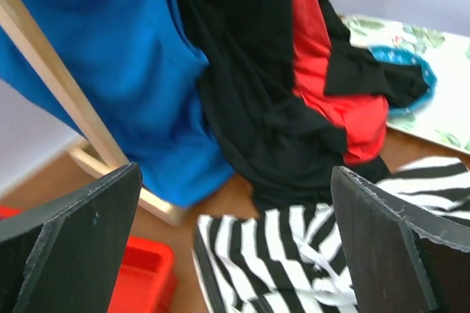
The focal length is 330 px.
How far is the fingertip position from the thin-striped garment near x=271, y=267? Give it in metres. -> 0.301 m.
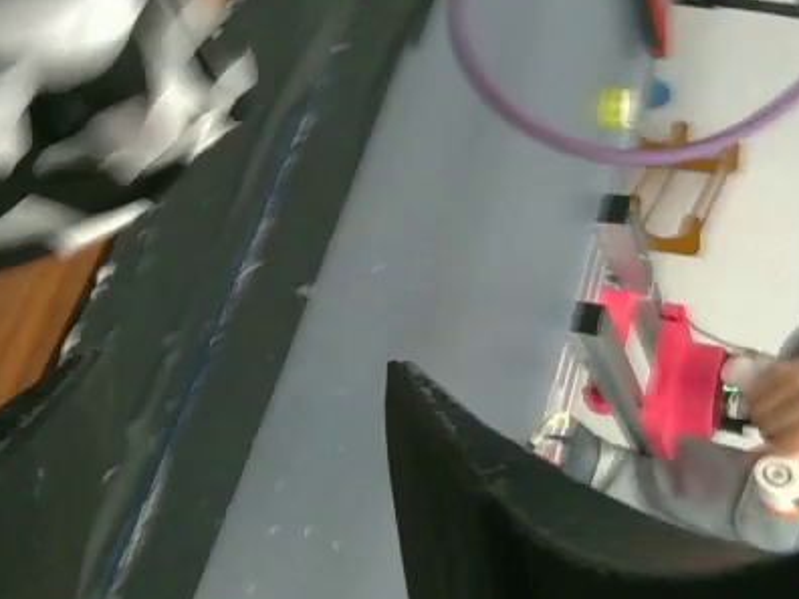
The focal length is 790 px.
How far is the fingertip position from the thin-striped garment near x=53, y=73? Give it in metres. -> 0.064 m.
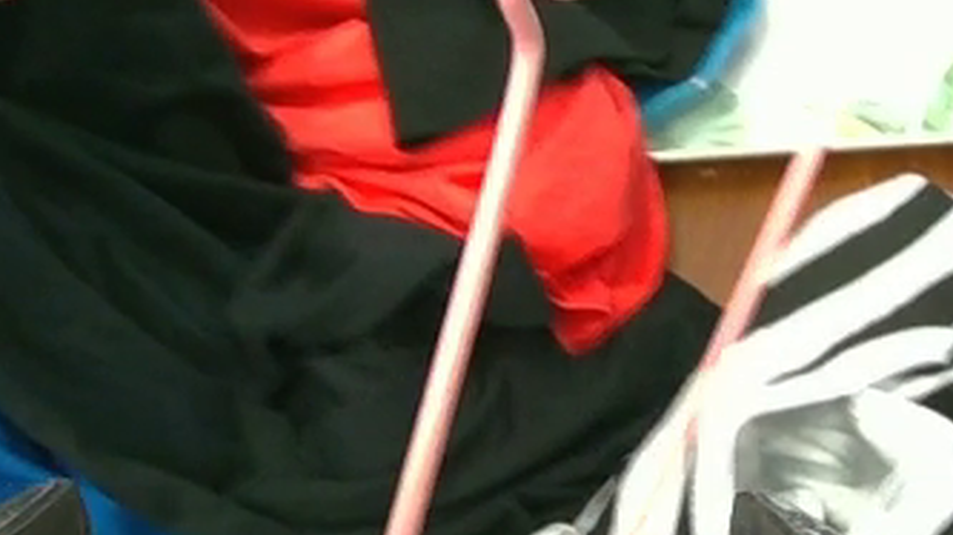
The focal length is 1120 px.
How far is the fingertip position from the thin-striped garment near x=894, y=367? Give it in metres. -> 0.289 m.
